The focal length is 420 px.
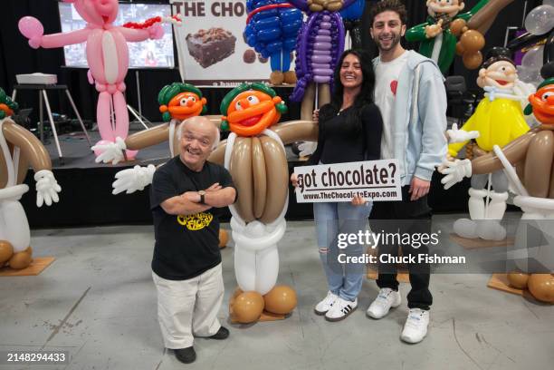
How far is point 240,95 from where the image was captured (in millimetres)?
1996

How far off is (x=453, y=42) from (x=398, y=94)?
1.66m

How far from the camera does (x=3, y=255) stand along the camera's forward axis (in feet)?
8.57

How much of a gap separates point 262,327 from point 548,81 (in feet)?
6.34

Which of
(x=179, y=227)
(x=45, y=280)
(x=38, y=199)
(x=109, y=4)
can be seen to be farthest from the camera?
(x=109, y=4)

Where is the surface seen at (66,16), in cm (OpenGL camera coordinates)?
(-258, 206, -512)

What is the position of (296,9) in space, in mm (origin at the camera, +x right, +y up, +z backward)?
(145, 1307, -3121)

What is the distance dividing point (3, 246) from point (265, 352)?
6.04ft

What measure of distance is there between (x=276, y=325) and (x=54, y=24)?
596 centimetres

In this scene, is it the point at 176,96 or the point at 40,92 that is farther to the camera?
the point at 40,92

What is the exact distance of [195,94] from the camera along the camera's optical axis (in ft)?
8.32

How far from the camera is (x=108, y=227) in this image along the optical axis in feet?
11.8

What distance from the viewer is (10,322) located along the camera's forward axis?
7.11 ft

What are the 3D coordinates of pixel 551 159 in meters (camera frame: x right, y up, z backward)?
(1.40, 0.13, -2.14)

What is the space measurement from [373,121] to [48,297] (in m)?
2.06

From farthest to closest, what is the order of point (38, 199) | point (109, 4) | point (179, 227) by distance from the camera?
point (109, 4) > point (38, 199) > point (179, 227)

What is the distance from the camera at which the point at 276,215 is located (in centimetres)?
203

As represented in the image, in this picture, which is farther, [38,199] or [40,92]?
[40,92]

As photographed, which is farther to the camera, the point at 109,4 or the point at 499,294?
the point at 109,4

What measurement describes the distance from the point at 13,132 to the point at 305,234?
84.2 inches

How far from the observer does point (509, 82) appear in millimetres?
2697

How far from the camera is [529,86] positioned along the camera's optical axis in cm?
281

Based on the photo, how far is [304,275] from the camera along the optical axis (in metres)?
2.68
